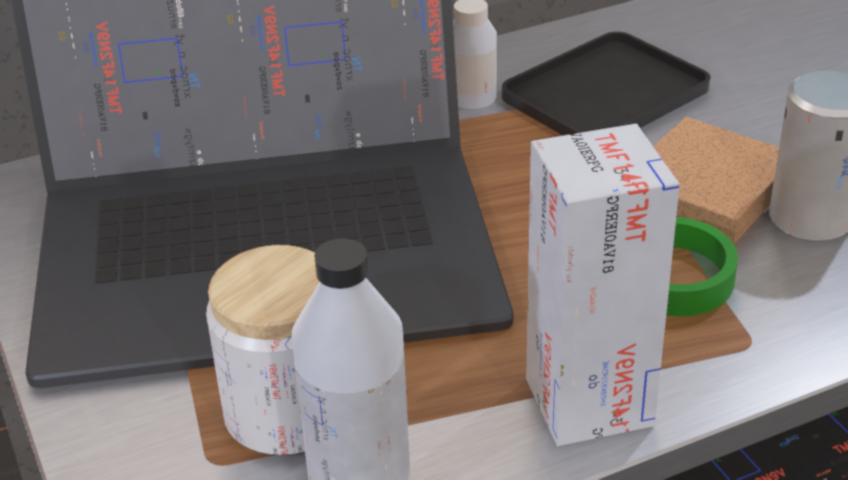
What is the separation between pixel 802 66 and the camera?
1.289 m

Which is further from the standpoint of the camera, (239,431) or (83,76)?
(83,76)

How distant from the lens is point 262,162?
3.788 ft

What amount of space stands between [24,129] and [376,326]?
77.4 centimetres

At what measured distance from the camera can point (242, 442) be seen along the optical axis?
901 millimetres

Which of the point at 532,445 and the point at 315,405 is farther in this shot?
the point at 532,445

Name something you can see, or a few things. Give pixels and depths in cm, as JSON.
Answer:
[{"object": "jar", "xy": [260, 344], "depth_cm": 84.0}, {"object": "bottle", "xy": [474, 54], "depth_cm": 121.1}]

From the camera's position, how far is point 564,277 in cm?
81.2

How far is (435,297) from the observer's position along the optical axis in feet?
3.313

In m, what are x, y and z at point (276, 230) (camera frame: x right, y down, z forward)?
(-0.119, -0.008, 1.082)

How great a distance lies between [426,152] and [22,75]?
47.9 cm

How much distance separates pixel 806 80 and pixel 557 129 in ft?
0.812

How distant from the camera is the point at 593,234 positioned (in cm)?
79.7

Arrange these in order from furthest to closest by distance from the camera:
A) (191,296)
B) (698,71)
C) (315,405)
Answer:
(698,71), (191,296), (315,405)

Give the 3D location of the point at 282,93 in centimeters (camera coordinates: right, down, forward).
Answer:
(-11.9, -12.4, 113.4)

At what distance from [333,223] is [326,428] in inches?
12.22

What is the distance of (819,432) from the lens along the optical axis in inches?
70.08

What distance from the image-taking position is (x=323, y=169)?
3.777 ft
